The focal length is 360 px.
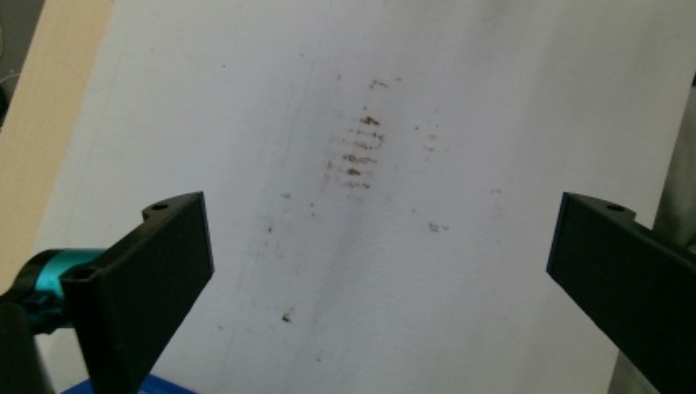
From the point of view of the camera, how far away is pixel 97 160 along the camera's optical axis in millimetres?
324

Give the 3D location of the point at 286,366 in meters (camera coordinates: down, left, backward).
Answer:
(0.142, 0.051, -0.296)

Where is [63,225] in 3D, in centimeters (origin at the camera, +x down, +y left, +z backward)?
(2.6, 26.0, -32.2)

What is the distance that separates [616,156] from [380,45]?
21.4 cm

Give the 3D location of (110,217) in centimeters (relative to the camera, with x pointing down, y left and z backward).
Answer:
(1.8, 21.4, -31.9)

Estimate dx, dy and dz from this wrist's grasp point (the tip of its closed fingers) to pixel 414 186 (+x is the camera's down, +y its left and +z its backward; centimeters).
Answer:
(-1.6, -4.5, -18.3)

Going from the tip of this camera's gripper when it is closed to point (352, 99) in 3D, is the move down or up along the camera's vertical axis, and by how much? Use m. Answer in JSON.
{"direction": "up", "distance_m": 0.092}

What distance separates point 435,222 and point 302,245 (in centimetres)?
11.2

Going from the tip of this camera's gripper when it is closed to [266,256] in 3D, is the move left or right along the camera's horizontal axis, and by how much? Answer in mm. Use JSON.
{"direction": "left", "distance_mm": 79}

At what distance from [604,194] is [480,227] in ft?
0.333

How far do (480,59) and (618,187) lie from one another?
5.96 inches

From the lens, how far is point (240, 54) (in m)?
0.319

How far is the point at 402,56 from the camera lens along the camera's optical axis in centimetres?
30.5

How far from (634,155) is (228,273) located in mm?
347

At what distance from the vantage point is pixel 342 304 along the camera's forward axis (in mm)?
295

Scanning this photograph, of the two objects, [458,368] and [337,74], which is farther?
[337,74]

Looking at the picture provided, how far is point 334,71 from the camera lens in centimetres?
31.0

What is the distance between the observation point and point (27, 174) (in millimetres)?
329

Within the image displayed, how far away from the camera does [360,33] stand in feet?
1.018

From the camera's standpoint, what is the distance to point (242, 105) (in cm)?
31.5

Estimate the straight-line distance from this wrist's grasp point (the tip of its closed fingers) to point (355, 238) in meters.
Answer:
0.187

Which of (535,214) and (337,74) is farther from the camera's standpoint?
(337,74)

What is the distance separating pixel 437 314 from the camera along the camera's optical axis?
0.945 feet

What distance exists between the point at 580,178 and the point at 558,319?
11.4 centimetres
